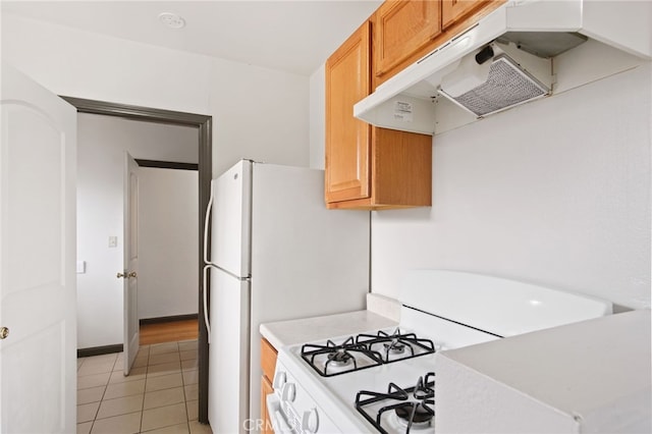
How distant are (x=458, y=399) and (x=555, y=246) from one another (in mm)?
821

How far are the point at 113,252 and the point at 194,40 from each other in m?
2.36

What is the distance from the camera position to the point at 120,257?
352 centimetres

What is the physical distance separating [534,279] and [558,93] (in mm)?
587

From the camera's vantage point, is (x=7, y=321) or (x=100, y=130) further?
(x=100, y=130)

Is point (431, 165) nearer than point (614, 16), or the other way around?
point (614, 16)

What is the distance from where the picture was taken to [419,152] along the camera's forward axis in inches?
60.9

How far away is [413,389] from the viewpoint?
3.18 ft

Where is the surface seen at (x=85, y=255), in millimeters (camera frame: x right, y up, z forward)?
(-2348, -372, 3385)

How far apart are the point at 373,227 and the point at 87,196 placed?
3.00 metres

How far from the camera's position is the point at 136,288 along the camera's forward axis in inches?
134

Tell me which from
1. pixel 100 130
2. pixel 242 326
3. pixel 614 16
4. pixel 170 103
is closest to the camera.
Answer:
pixel 614 16

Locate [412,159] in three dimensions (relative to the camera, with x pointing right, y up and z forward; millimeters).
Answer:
(379, 253, 1527)

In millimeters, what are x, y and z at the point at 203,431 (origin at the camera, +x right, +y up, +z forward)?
(-793, -1385, 2242)

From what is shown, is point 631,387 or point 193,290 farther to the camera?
point 193,290

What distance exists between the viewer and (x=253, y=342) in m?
1.64

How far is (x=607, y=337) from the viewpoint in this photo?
0.58 meters

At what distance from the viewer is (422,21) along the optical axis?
113 centimetres

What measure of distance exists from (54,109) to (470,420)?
2.22 meters

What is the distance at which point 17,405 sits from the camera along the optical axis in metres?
1.51

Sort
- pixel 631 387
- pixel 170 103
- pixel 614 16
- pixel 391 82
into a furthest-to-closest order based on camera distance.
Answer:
1. pixel 170 103
2. pixel 391 82
3. pixel 614 16
4. pixel 631 387

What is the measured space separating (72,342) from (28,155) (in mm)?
1048

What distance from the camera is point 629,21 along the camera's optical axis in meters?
0.79
